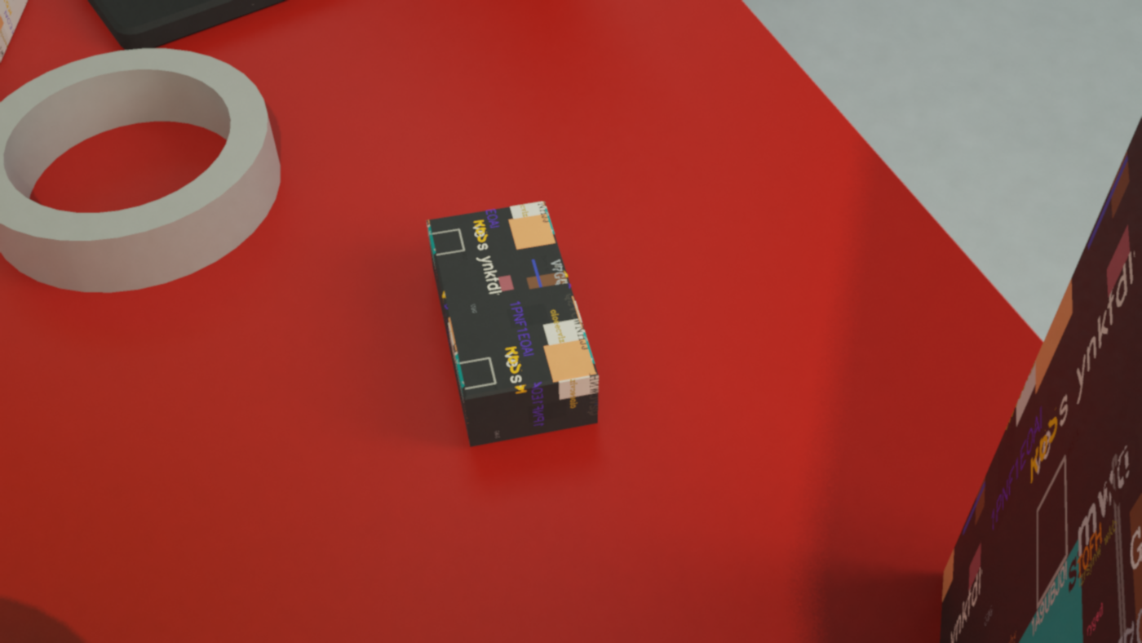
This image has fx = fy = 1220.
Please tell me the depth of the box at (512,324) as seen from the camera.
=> 360 mm
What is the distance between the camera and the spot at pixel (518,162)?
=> 444 mm
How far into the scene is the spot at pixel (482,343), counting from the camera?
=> 355 mm
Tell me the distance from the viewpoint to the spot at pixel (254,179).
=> 413 mm
